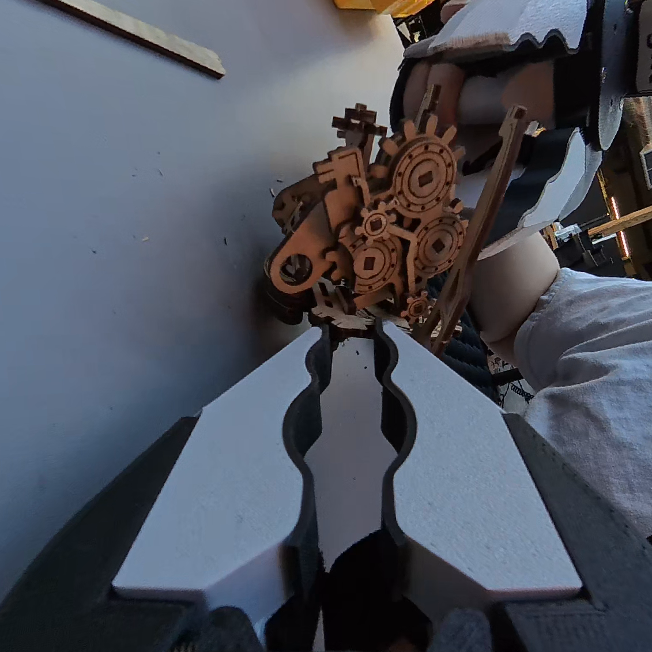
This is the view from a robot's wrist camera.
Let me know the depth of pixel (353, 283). 0.142 meters
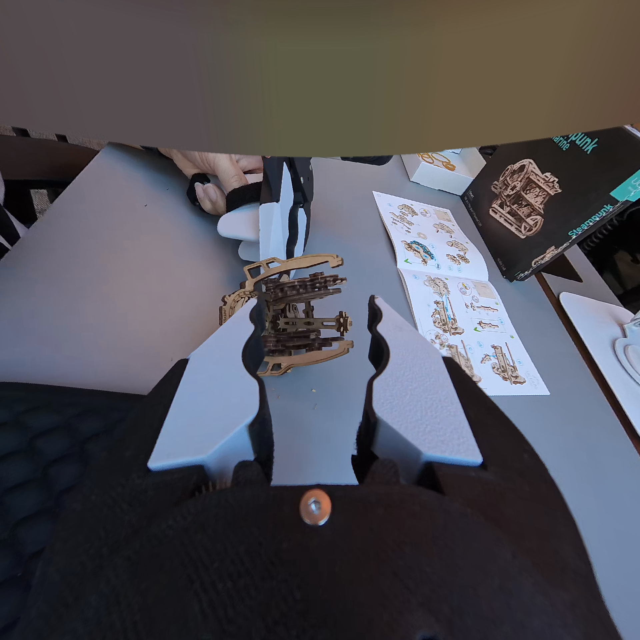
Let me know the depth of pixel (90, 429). 0.142 meters
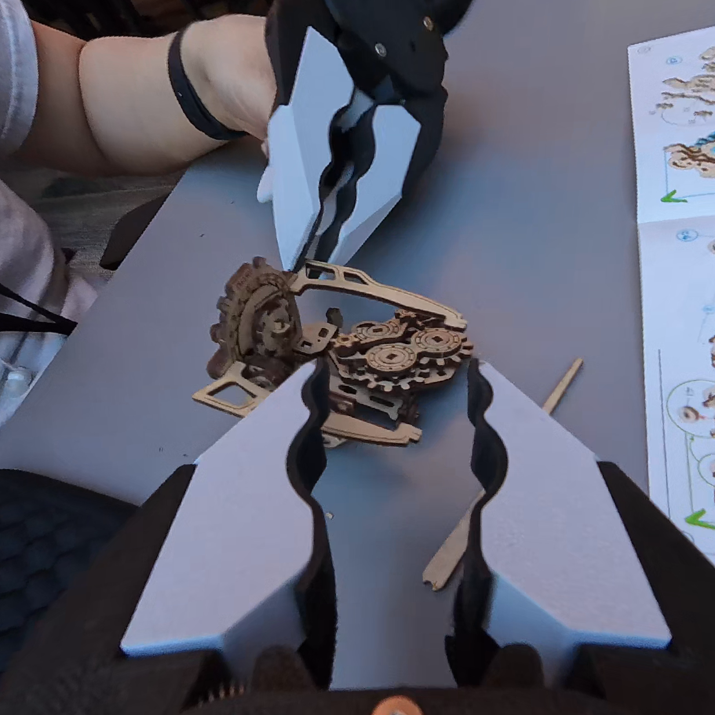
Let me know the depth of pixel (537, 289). 0.209 meters
